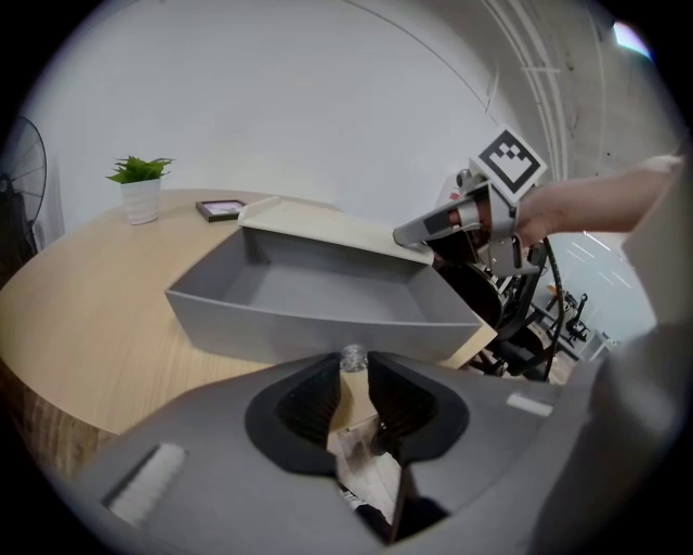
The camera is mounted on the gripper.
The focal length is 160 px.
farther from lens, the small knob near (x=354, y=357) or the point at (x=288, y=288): The point at (x=288, y=288).
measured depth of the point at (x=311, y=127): 26.2 inches.
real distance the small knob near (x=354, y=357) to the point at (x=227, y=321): 3.5 inches.
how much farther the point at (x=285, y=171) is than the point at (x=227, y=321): 25.9 inches.
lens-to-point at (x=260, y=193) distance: 29.5 inches.
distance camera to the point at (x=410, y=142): 34.0 inches.
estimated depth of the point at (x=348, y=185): 35.9 inches.
